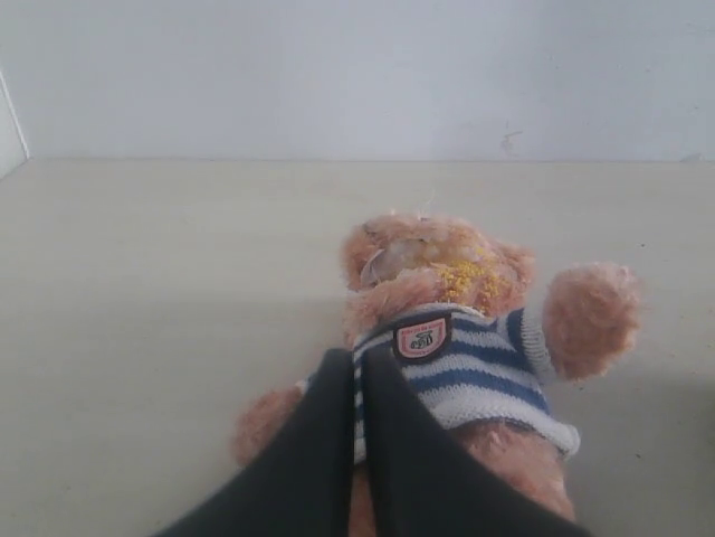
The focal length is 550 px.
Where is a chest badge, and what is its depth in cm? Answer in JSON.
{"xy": [420, 341], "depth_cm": 26.7}
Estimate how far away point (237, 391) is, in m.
0.362
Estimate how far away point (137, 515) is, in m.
0.288
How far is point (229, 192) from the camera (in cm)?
61.0
